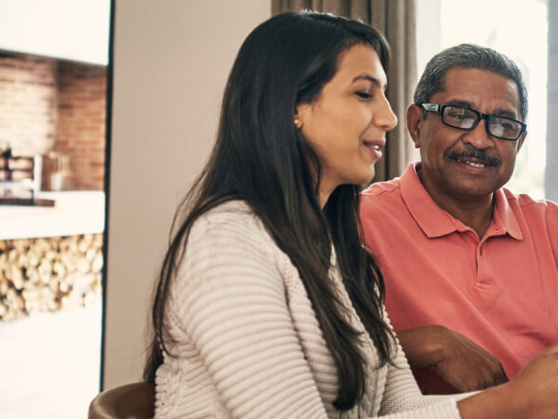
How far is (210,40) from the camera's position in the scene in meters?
2.97

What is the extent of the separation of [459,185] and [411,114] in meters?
0.19

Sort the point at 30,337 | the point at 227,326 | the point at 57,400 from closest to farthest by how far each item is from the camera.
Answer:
the point at 227,326 < the point at 57,400 < the point at 30,337

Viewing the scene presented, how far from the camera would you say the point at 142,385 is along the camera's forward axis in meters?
1.16

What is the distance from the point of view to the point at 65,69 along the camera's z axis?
7343mm

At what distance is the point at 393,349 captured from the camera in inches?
51.0

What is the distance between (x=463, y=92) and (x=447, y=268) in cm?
32

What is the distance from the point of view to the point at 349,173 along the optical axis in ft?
3.79

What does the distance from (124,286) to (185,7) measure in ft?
3.14

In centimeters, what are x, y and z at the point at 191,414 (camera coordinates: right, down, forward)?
(-10, 23, 105)

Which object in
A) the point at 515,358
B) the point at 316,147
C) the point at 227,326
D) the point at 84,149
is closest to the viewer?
the point at 227,326

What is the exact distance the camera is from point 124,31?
10.2ft

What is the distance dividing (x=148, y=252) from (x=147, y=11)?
2.63ft

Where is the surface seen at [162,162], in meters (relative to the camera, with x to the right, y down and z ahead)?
(-0.39, -0.16, 3.06)

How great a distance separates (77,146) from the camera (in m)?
7.29

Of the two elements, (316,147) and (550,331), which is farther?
(550,331)

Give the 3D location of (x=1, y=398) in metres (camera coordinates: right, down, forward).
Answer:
(-1.22, 0.83, 4.05)

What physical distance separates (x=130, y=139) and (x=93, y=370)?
1992 mm

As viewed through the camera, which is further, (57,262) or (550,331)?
(57,262)

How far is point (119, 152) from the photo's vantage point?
3.12 meters

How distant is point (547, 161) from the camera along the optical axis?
2733mm

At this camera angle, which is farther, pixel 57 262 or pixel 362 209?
pixel 57 262

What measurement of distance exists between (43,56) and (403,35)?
4338mm
